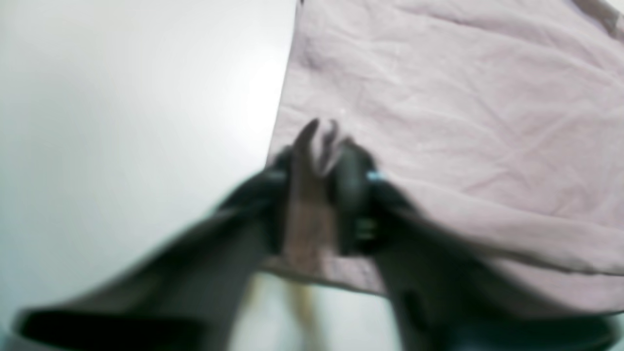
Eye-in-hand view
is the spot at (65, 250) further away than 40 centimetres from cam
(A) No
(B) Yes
(A)
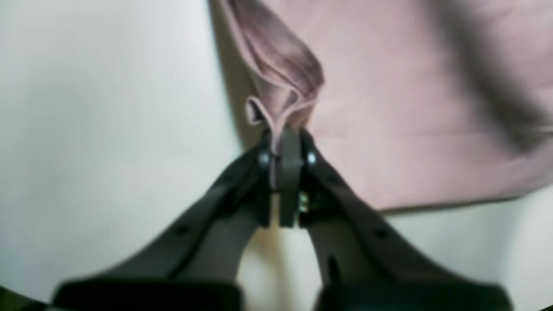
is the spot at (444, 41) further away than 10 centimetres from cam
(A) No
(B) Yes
(B)
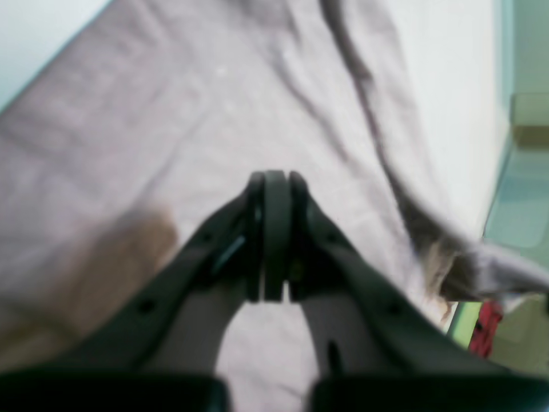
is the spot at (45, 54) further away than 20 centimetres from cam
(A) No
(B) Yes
(A)
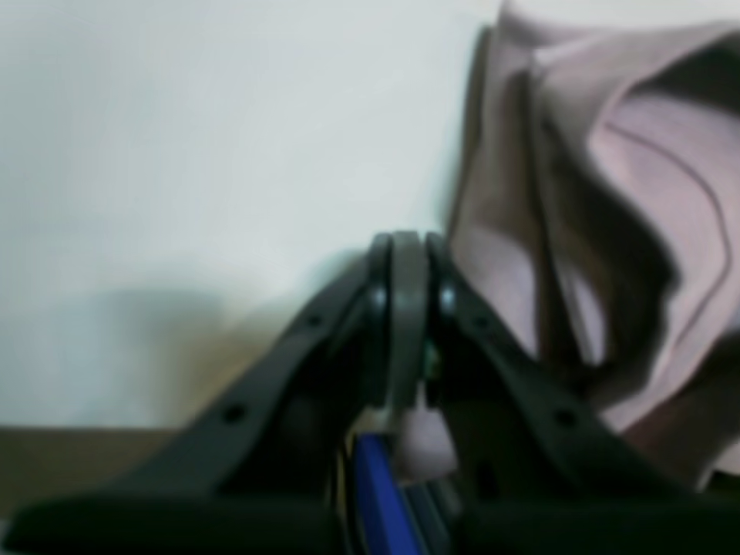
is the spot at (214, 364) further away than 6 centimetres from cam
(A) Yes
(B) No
(A)
